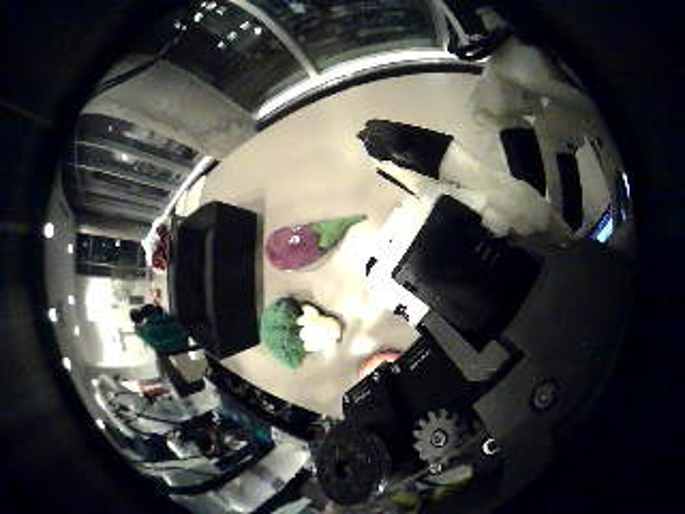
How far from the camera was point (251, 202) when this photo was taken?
1.536 feet

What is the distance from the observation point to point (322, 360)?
1.063 ft

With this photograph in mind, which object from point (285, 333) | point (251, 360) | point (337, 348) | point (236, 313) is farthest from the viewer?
point (251, 360)

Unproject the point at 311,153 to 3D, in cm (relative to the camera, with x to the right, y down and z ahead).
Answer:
(-7.8, -27.3, 39.0)

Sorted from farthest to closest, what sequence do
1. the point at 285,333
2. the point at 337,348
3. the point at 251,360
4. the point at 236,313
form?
the point at 251,360, the point at 236,313, the point at 337,348, the point at 285,333

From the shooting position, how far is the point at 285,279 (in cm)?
38.1

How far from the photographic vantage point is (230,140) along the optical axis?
1.070 meters

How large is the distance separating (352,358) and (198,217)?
607 mm

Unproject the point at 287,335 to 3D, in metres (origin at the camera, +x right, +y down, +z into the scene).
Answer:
(-0.100, 0.155, 0.279)

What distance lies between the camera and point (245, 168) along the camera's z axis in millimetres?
516

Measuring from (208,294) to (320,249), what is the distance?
61.1cm

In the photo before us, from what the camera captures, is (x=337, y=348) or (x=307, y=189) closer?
(x=337, y=348)

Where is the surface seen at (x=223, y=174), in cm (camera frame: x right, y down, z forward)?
(-53.8, -36.6, 59.3)

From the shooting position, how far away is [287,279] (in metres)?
0.379

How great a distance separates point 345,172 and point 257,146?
16.81 inches

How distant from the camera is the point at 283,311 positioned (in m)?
0.281

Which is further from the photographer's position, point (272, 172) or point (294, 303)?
point (272, 172)

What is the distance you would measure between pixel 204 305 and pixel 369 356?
68.2cm

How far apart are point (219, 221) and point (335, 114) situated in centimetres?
42.8

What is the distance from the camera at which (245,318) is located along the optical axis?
1.225 feet

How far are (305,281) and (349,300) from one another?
0.372 ft

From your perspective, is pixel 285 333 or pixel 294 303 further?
pixel 294 303

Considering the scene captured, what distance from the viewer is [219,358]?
0.280 metres
